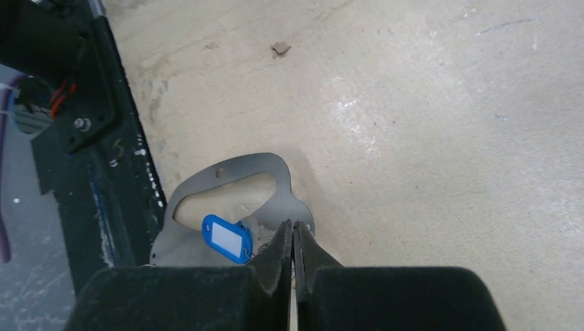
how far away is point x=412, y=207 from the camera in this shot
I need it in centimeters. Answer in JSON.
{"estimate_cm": 18.2}

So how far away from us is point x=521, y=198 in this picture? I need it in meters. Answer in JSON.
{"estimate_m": 0.164}

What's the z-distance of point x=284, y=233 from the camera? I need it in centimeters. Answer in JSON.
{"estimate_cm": 11.6}

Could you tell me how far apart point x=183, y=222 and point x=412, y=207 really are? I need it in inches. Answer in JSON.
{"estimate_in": 6.8}

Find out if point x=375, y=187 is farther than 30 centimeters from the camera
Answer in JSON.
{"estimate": false}

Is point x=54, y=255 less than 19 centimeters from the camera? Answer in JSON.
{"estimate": false}

